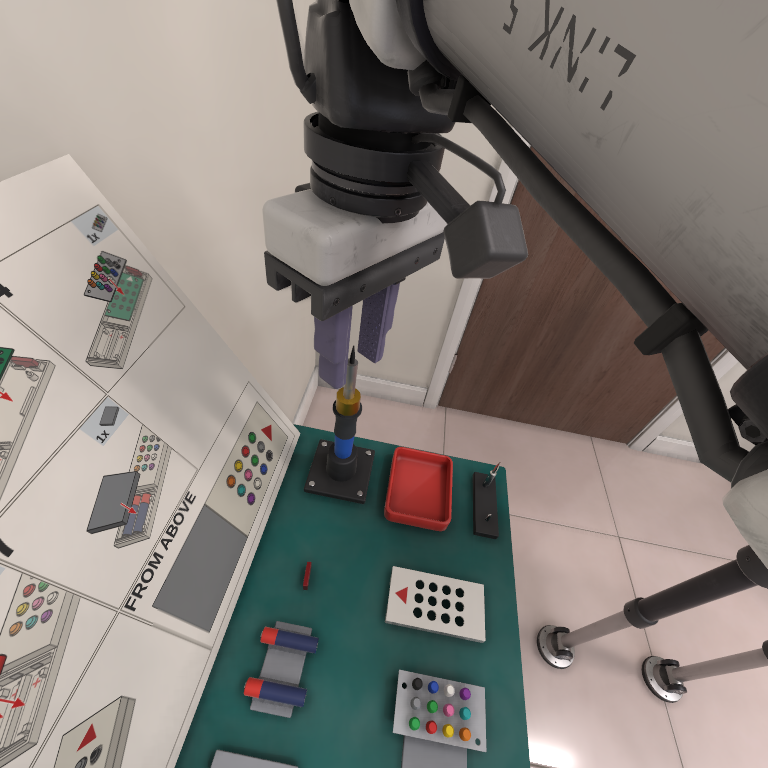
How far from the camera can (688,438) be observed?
1496 millimetres

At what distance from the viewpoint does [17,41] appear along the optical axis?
0.262m

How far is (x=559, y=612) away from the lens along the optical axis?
1.107 metres

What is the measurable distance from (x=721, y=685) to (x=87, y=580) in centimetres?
151.1

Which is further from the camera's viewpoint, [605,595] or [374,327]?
[605,595]

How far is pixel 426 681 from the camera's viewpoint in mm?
291

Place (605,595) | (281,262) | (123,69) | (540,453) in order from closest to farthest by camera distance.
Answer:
1. (281,262)
2. (123,69)
3. (605,595)
4. (540,453)

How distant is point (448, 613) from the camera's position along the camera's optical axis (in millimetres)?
332

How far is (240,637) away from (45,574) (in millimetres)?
156

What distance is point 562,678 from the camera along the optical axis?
99.8cm

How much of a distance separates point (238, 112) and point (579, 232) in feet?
2.143

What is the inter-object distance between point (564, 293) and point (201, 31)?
3.398 ft

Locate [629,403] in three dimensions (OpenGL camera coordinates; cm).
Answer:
(89.7, -7.1, -141.8)

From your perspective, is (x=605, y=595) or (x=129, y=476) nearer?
(x=129, y=476)

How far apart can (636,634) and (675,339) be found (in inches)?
55.56

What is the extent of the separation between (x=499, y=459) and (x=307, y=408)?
0.743 metres

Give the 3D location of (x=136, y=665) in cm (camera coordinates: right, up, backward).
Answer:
(-15.3, -17.4, -24.0)

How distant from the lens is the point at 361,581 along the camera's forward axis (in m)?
0.347

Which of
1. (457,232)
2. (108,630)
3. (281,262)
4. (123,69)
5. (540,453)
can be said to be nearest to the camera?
(457,232)

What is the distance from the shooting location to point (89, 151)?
33.3 centimetres

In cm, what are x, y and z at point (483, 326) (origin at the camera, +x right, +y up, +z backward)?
(32.7, 18.9, -127.7)

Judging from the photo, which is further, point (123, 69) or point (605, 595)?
point (605, 595)

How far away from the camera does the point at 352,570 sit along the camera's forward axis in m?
0.353
